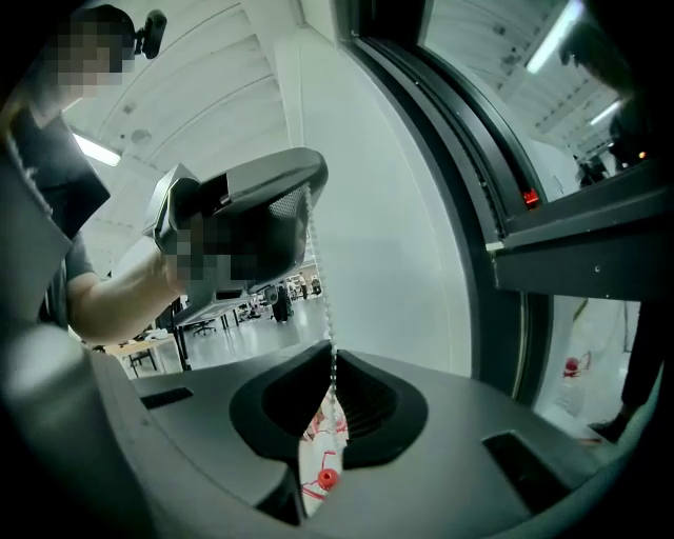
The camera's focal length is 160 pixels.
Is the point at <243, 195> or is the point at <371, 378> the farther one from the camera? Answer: The point at <243, 195>.
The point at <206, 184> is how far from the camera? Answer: Roughly 9.9 cm.
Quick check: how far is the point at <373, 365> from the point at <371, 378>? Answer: Roughly 0.9 cm.
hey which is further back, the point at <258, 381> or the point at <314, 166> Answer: The point at <314, 166>.
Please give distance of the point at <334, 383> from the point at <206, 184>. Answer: Roughly 17.9 cm.
